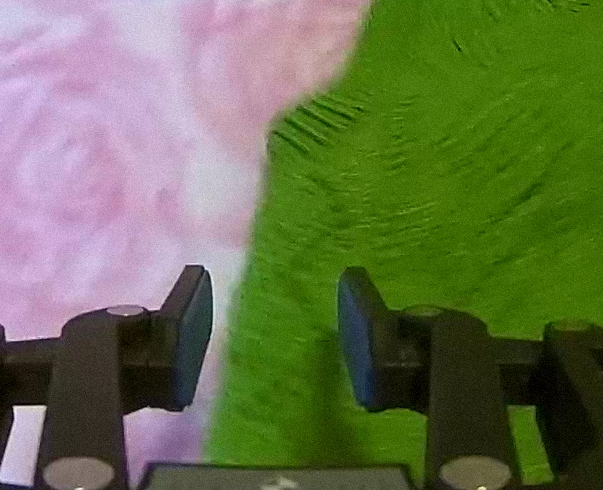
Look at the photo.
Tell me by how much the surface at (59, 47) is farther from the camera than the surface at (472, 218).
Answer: About 4.5 centimeters.
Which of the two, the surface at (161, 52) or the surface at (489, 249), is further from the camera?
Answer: The surface at (161, 52).
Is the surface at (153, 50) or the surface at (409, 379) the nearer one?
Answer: The surface at (409, 379).
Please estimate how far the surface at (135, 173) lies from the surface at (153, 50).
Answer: About 6.0 centimeters.
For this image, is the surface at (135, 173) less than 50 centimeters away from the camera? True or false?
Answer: True.
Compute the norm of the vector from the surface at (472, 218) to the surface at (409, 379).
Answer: About 12.5 centimeters.
